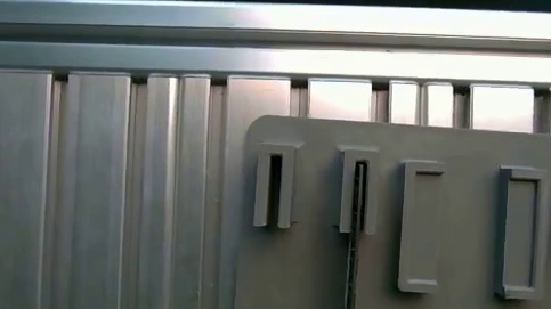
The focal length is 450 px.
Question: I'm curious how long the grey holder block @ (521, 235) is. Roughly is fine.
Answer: About 6 centimeters.

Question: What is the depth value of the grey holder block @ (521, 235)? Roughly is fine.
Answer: About 20 centimeters.

